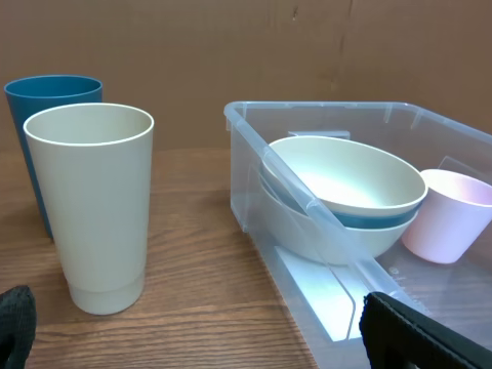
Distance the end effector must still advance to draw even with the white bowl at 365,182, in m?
0.295

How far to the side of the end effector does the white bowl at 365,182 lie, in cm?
right 20.0

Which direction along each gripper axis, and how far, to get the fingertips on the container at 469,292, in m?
right 0.275, down 0.175 and forward 0.185

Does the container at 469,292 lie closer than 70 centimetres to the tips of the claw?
Yes

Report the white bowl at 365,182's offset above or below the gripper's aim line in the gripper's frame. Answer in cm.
down 10.3

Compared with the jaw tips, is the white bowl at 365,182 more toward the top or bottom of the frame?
Top

